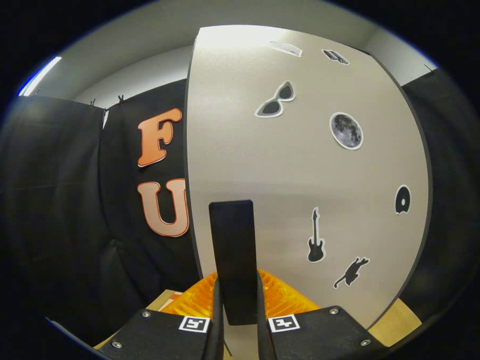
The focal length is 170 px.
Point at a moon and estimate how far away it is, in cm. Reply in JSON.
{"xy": [346, 130], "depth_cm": 13.8}
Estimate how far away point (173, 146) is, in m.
0.674
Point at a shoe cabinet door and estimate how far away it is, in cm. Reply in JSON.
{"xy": [276, 177], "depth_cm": 14.5}
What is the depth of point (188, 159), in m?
0.149
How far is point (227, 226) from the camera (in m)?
0.117
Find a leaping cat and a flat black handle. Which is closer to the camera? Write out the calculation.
Leaping cat: at (351, 272), depth ≈ 14.8 cm
Flat black handle: at (232, 251), depth ≈ 11.8 cm
Depths: 11.8 < 14.8
Closer to the camera: flat black handle
